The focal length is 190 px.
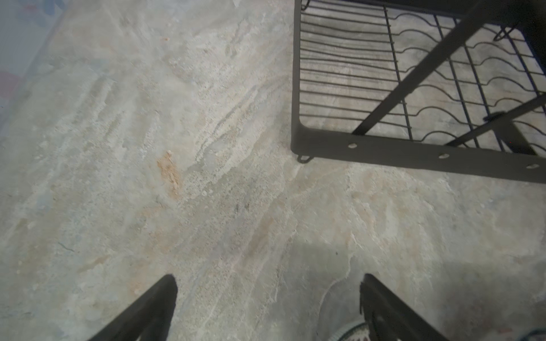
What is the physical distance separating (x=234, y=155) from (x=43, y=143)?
222 millimetres

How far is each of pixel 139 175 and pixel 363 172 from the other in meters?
0.27

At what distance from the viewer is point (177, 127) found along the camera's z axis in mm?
244

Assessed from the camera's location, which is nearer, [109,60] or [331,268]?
[331,268]

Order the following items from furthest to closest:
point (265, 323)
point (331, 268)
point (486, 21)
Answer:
point (331, 268)
point (265, 323)
point (486, 21)

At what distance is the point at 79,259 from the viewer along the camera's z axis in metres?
0.19

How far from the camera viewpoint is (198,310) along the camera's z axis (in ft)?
0.61

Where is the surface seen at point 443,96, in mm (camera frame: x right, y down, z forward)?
(262, -110, 287)

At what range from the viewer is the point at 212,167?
231 millimetres

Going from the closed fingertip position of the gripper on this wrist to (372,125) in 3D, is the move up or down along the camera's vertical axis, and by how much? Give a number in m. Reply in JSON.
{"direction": "up", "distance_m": 0.091}

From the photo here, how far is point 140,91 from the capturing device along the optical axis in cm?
25.7

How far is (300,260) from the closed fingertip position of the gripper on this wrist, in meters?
0.12

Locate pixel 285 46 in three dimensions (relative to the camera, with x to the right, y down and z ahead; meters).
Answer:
(0.027, -0.191, 0.305)

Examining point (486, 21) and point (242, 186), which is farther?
point (242, 186)

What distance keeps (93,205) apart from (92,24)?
0.27 meters

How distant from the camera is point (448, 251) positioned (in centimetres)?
22.3

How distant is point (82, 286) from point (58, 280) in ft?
0.08

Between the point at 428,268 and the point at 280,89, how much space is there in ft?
0.90

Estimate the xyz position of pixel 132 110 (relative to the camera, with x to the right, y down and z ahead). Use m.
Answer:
(-0.175, -0.077, 0.247)

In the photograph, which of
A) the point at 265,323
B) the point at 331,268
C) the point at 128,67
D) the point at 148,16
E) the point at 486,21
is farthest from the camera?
the point at 148,16

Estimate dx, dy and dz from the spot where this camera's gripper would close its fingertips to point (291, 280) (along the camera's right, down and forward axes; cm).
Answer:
(2.5, 5.2, 10.5)

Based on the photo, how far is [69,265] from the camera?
0.615 ft

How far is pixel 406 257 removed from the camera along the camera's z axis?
21.7cm

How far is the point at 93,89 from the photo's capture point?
0.827 ft

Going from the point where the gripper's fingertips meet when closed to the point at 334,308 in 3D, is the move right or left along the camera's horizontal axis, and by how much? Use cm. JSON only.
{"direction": "right", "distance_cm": 6.8}

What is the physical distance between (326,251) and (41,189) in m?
0.32
